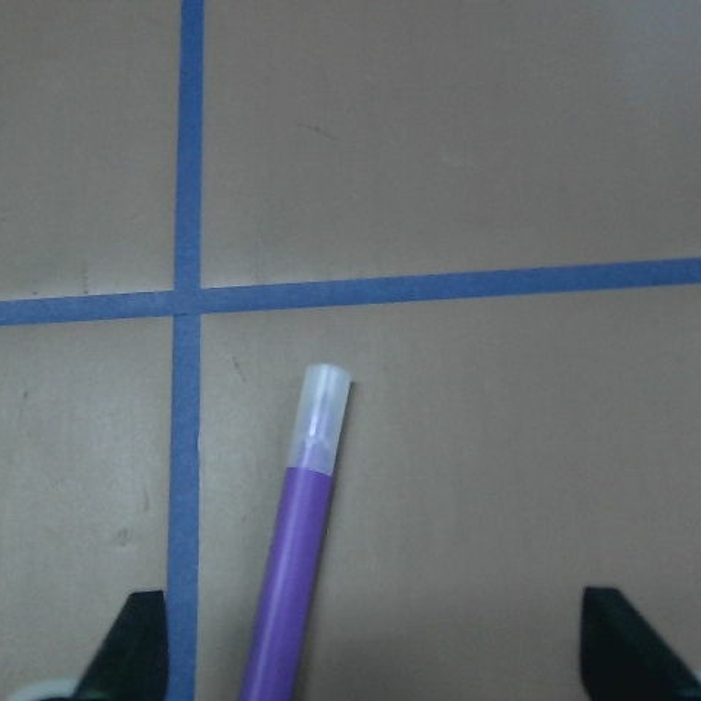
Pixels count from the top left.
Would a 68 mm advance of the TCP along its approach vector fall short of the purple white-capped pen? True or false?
false

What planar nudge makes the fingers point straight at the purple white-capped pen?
left: 19 mm and up: 8 mm

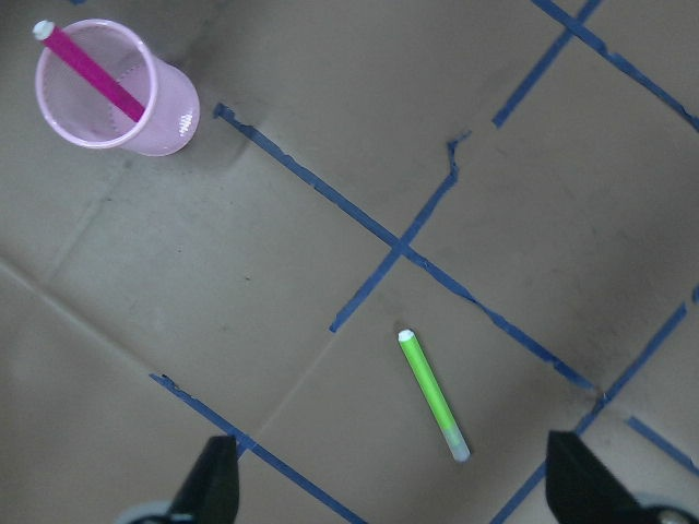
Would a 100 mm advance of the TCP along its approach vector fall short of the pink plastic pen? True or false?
true

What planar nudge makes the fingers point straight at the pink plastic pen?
left: 220 mm and up: 197 mm

